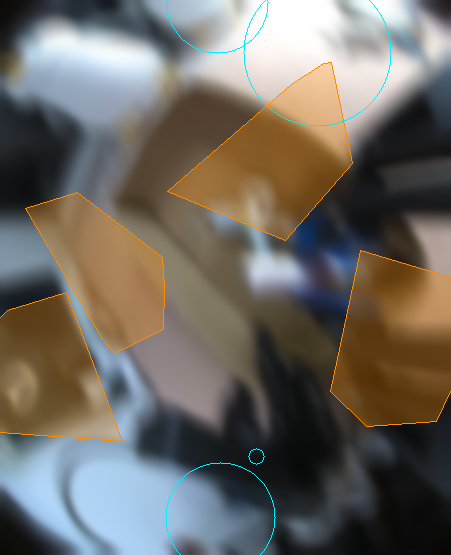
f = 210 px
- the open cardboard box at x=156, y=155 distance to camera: 19.4 centimetres.
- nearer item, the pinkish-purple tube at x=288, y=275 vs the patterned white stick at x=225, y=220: The pinkish-purple tube.
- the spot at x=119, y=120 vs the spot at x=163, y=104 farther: The spot at x=119, y=120.
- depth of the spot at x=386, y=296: 13.9 centimetres.
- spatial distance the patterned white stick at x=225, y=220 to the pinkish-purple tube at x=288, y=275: 10.6 centimetres.
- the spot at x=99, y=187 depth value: 31.5 centimetres.
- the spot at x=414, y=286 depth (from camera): 10.5 centimetres.
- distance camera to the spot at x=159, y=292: 27.6 centimetres.
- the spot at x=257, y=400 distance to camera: 24.5 centimetres.
